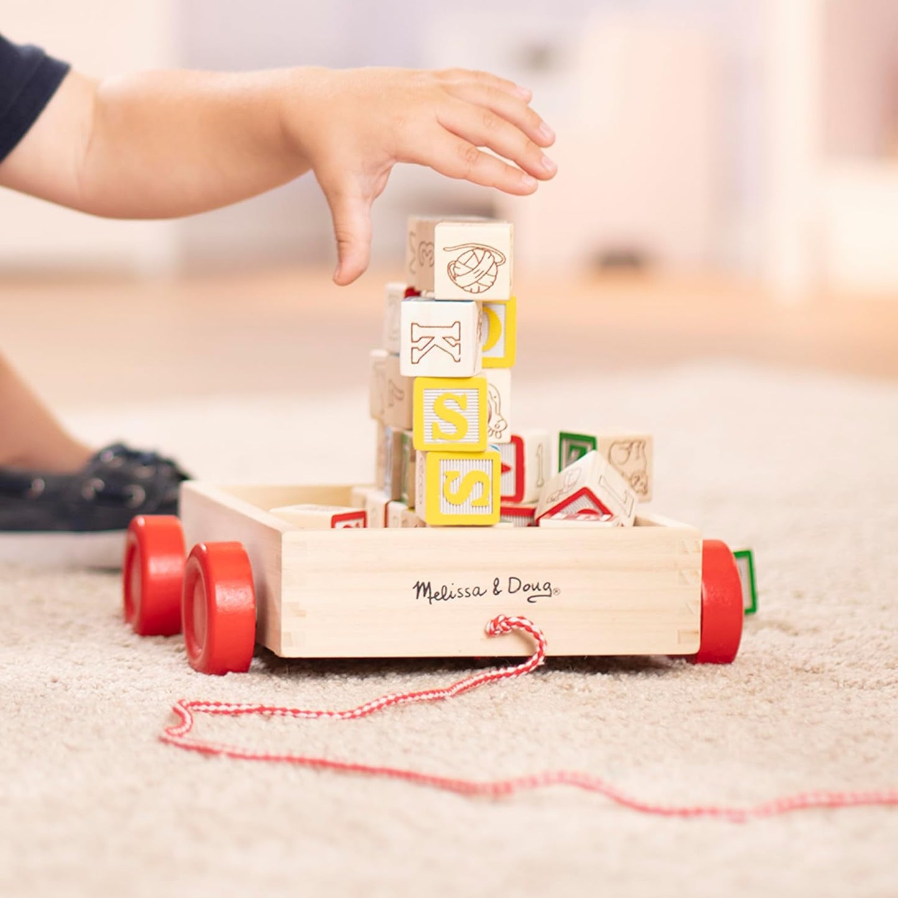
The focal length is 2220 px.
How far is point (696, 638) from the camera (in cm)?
114.5
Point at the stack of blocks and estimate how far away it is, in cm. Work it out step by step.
Location: (472, 406)
Endpoints: (411, 220), (526, 524)
Span in pixels = √((526 - 411)² + (524 - 220)²) = 325 px
Actual span ≈ 17.0 cm
Distance from the camera = focal length · actual span / span in pixels = 2220 · 17.0 / 325 = 116.1 cm
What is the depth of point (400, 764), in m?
0.982
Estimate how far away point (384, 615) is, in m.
1.121
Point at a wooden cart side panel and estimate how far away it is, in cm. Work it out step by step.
Location: (488, 585)
Endpoints: (283, 593), (700, 589)
Span in pixels = √((700 - 283)² + (593 - 589)²) = 417 px
Actual span ≈ 21.1 cm
Distance from the camera = focal length · actual span / span in pixels = 2220 · 21.1 / 417 = 112.3 cm
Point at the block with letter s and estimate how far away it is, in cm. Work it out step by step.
Location: (458, 488)
Endpoints: (417, 490), (498, 486)
Span in pixels = √((498 - 417)² + (490 - 486)²) = 81 px
Actual span ≈ 4.1 cm
Distance from the camera = focal length · actual span / span in pixels = 2220 · 4.1 / 81 = 112.4 cm
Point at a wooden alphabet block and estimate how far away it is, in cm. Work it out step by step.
Location: (589, 491)
Endpoints: (542, 488), (635, 494)
Span in pixels = √((635 - 542)² + (494 - 488)²) = 93 px
Actual span ≈ 4.9 cm
Distance from the camera = focal length · actual span / span in pixels = 2220 · 4.9 / 93 = 117.0 cm
